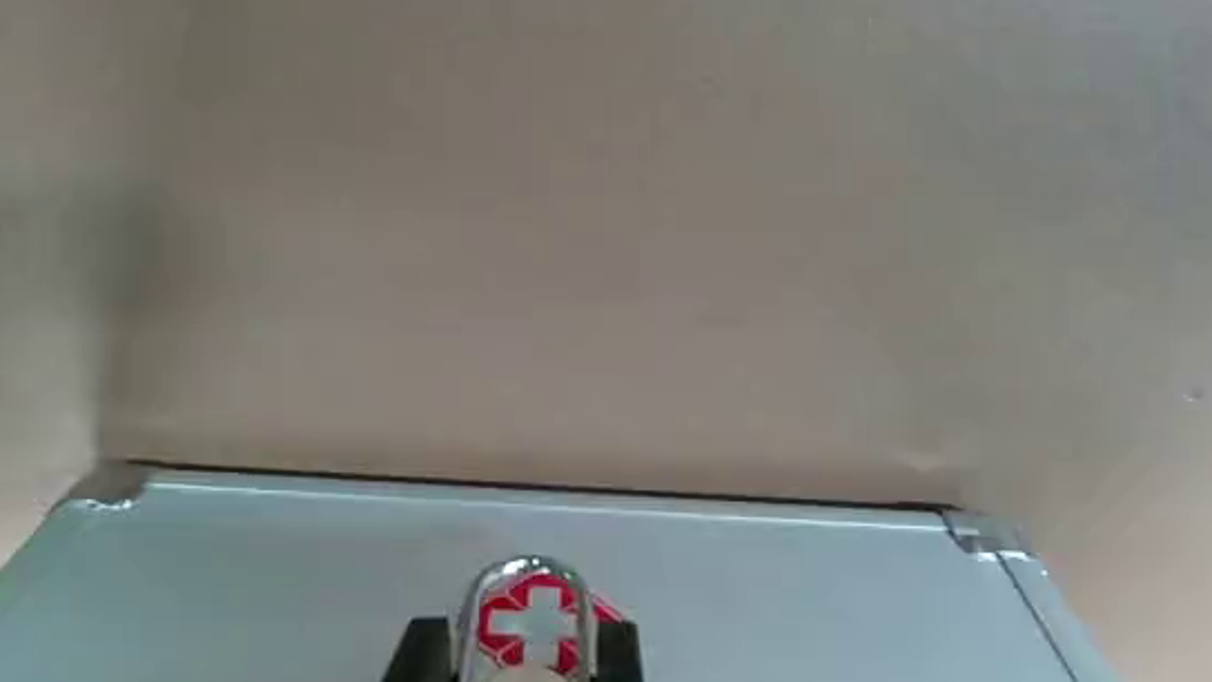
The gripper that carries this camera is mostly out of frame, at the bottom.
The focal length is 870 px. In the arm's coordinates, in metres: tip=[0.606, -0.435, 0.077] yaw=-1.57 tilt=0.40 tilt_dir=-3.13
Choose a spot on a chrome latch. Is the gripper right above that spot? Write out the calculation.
Chrome latch: pixel (529, 609)
Where the gripper would land: (526, 667)
Gap right in the image ≈ -0.001 m
Gap up in the image ≈ -0.010 m (measured parallel to the ground, though from here the point appears above the landing spot)
Image right, in the arm's axes = (cos(yaw), sin(yaw)) = (cos(-1.57), sin(-1.57)) = (0.001, -1.000)
Image up, in the arm's axes = (-sin(yaw), cos(yaw)) = (1.000, 0.001)
Move = gap right × image right + gap up × image up = -0.001 × (0.001, -1.000) + (-0.010) × (1.000, 0.001) = (-0.010, 0.001) m
Goal = tip + move = (0.606, -0.435) + (-0.010, 0.001) = (0.596, -0.434) m
Distance to move = √((-0.010)² + 0.001²) = 0.010 m
Lined up (within 0.02 m)? 0.010 < 0.02, so yes
